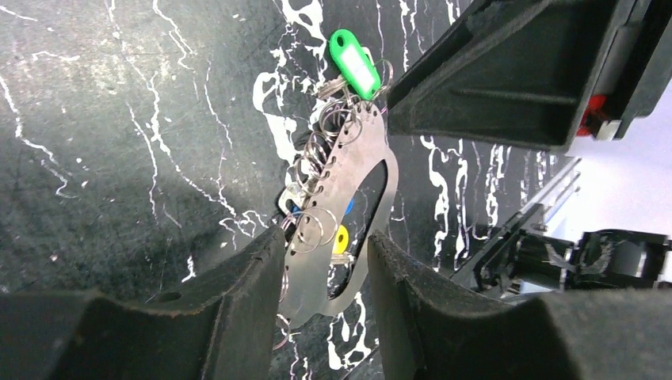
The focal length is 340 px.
What's the distance from my viewpoint to the green key near x=354, y=63 in m? Use a full sentence. Answer: The depth of the green key near x=354, y=63 is 0.211 metres.
For this image, determine the depth of the yellow key near x=340, y=237. In m, please. Use a full sentence. Answer: The scene depth at the yellow key near x=340, y=237 is 0.227 metres.
What is the longest dimension of the green key near x=354, y=63 in m? Use a full sentence. Answer: End to end, the green key near x=354, y=63 spans about 0.047 metres.
Next, the distance between the yellow key near x=340, y=237 and the blue key near x=349, y=207. In m, please. Use a full sentence. Answer: A string stretched from the yellow key near x=340, y=237 to the blue key near x=349, y=207 would measure 0.021 metres.
